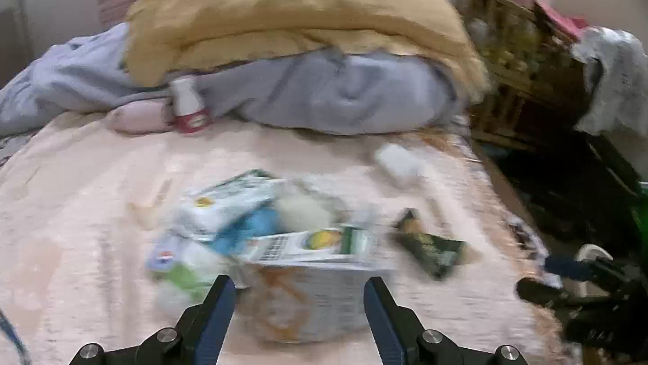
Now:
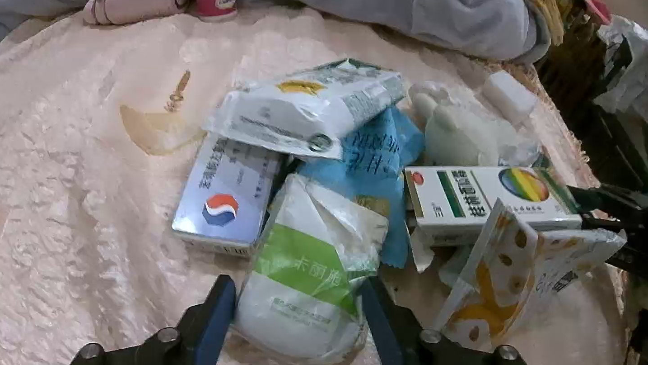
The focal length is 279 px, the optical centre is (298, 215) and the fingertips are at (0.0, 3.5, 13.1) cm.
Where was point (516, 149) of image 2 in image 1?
[353, 214]
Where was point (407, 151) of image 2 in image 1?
[267, 227]
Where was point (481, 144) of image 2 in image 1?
[301, 219]
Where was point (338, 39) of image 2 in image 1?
[265, 146]
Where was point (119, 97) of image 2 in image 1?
[129, 195]
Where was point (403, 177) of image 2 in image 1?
[248, 243]
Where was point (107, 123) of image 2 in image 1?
[122, 210]
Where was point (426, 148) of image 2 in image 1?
[280, 223]
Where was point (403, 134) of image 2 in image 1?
[262, 218]
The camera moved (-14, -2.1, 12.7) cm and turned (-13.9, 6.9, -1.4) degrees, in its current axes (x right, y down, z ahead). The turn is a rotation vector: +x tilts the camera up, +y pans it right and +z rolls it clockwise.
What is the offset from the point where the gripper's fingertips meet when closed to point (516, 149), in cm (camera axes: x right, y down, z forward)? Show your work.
Match in image 1: (353, 214)
Lens distortion: too large to triangulate
Depth ≈ 16.4 cm
Right of the camera ≈ 17.0 cm
Down from the camera ≈ -5.1 cm
Offset = (right, down, depth) − fingertips = (17.0, -5.1, 16.4) − (0.0, 3.5, 13.1) = (17.0, -8.6, 3.3) cm
Between the fingers? no
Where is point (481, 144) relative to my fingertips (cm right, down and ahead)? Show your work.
Match in image 1: (301, 219)
Lens distortion: too large to triangulate
Depth ≈ 14.1 cm
Right of the camera ≈ 11.2 cm
Down from the camera ≈ -4.3 cm
Offset = (right, down, depth) − fingertips = (11.2, -4.3, 14.1) − (0.0, 3.5, 13.1) = (11.2, -7.8, 1.0) cm
Between the fingers? no
